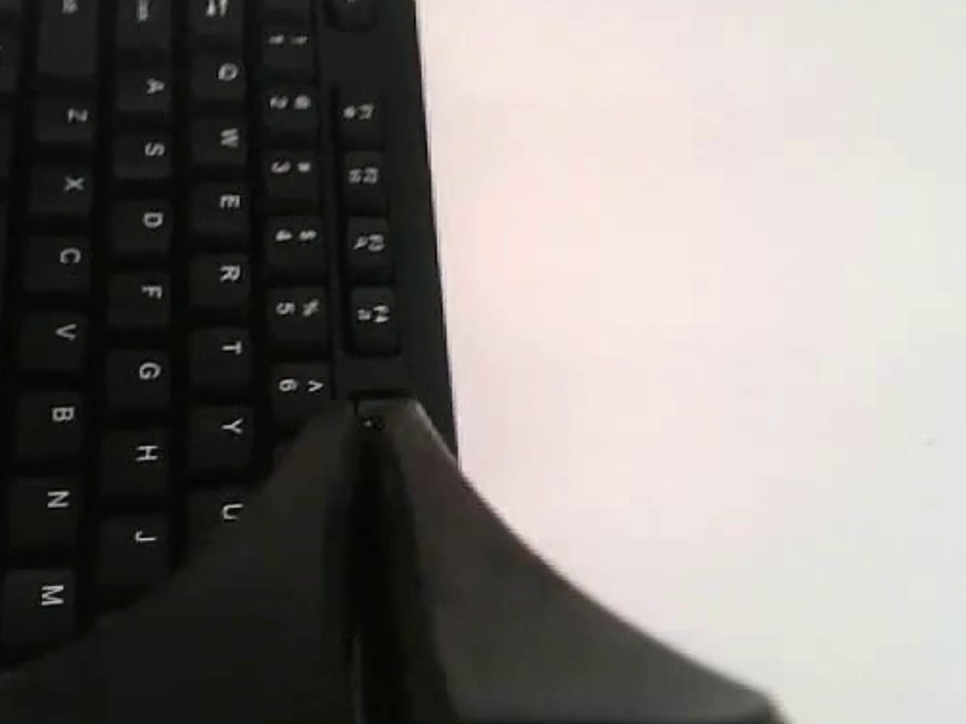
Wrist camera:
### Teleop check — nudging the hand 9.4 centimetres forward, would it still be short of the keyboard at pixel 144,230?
yes

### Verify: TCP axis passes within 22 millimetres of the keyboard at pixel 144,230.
no

